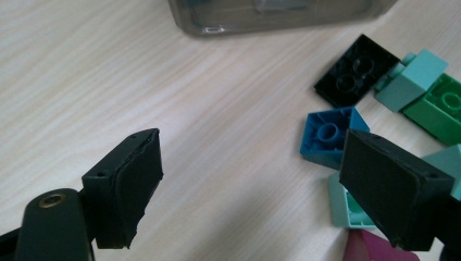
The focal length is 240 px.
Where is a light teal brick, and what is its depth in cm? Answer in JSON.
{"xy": [409, 82], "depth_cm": 15.6}
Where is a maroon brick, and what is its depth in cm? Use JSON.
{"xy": [374, 250], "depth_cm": 12.6}
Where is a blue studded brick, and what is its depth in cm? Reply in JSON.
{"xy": [328, 135], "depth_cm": 15.5}
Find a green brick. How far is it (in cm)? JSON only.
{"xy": [440, 106], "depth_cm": 16.1}
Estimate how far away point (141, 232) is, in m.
0.14
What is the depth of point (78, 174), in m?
0.16
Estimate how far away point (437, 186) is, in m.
0.06
